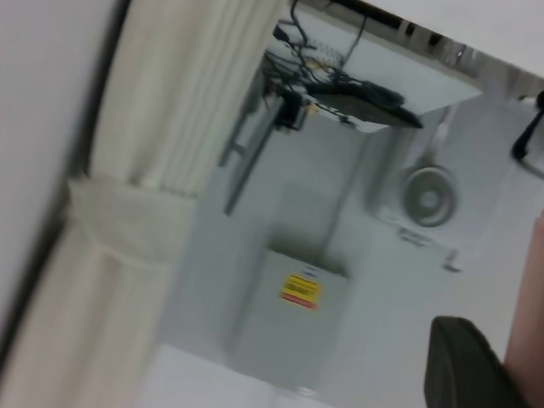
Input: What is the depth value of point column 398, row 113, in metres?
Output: 1.570
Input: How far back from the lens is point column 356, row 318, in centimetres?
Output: 293.8
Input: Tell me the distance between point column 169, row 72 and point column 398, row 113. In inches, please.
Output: 38.8
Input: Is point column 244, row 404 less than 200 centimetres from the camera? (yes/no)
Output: No
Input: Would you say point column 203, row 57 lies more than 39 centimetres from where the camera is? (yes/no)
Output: Yes
